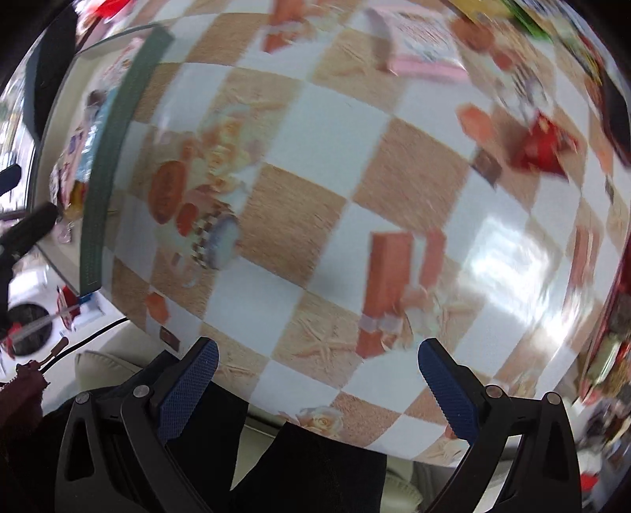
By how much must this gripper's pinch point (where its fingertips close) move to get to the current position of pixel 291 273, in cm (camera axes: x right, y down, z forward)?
(-1.6, -3.1, 2.5)

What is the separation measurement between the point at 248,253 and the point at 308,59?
0.141 metres

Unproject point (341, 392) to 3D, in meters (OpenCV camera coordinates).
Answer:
(0.021, 0.098, 0.168)

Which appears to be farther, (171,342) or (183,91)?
(171,342)

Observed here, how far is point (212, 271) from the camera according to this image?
0.163m

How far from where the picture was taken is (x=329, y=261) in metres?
0.150

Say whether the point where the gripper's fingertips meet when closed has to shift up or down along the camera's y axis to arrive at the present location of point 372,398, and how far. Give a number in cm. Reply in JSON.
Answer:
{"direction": "down", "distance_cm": 6.8}

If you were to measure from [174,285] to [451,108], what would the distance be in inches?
9.46

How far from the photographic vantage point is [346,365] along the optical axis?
0.535 ft

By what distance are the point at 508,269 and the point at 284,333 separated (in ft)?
0.548

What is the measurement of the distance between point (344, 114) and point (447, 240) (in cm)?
10.2

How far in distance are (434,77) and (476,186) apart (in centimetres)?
7.9

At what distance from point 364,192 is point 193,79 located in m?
0.160

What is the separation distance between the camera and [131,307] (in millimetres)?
186

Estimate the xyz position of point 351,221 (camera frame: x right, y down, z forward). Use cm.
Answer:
(2.2, -2.6, 14.3)

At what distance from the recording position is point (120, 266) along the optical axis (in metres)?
0.176

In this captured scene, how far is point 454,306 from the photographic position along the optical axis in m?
0.144

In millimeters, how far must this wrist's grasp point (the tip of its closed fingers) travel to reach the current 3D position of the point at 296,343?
42

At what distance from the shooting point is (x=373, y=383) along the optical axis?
16.3 centimetres

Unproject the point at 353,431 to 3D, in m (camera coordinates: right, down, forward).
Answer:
(0.034, 0.147, 0.176)

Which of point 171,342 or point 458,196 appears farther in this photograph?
point 171,342

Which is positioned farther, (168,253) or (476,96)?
(168,253)

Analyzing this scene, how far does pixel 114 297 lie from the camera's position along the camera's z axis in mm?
187

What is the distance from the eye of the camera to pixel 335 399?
0.170 m

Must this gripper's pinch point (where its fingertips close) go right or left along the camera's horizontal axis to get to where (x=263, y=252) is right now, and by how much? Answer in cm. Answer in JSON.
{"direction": "left", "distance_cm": 3.4}
